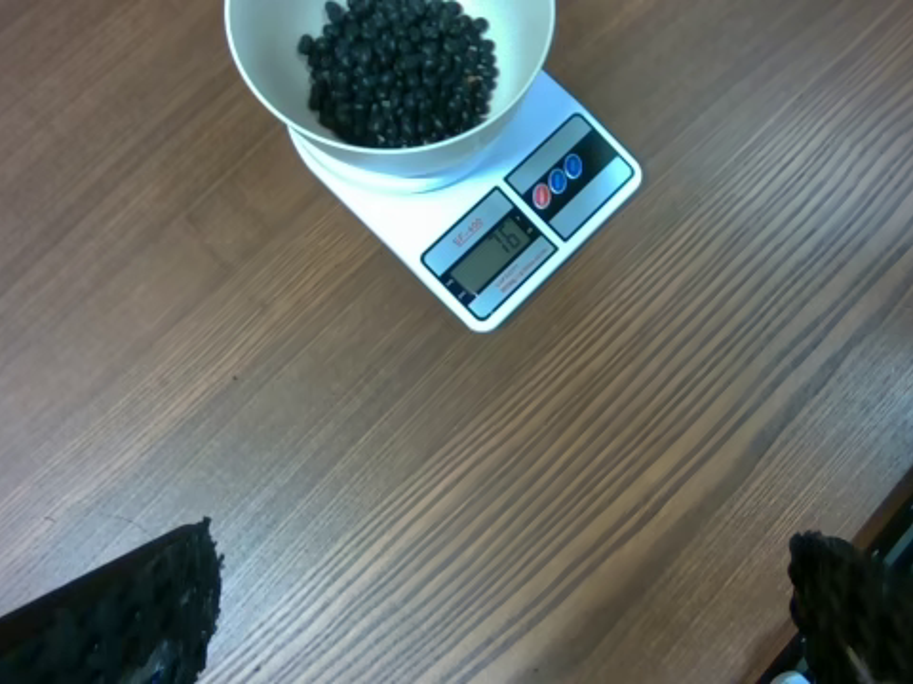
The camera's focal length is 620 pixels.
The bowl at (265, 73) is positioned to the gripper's left.
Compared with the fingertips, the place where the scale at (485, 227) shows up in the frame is higher.
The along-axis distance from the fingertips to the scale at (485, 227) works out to 0.299 metres.
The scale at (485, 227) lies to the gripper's left.
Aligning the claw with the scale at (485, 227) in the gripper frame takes 0.021 metres left and 0.029 metres down.
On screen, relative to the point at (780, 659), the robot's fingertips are higher.
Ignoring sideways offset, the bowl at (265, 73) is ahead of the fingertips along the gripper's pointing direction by 0.278 metres.
